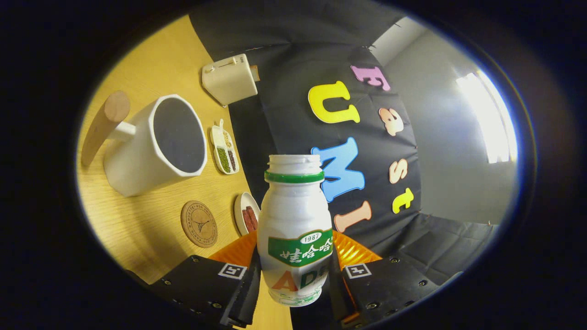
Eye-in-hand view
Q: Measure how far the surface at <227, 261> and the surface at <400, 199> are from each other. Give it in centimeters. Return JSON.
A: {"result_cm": 121.1}
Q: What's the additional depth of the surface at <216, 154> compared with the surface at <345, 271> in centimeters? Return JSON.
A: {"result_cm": 31.0}
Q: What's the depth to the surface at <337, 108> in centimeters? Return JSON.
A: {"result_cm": 81.9}
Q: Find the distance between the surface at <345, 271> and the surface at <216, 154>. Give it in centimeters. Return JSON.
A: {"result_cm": 41.7}
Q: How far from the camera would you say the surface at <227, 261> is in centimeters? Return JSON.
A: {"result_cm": 7.5}
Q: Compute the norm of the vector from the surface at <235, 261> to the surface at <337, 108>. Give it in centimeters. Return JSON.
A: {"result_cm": 94.3}
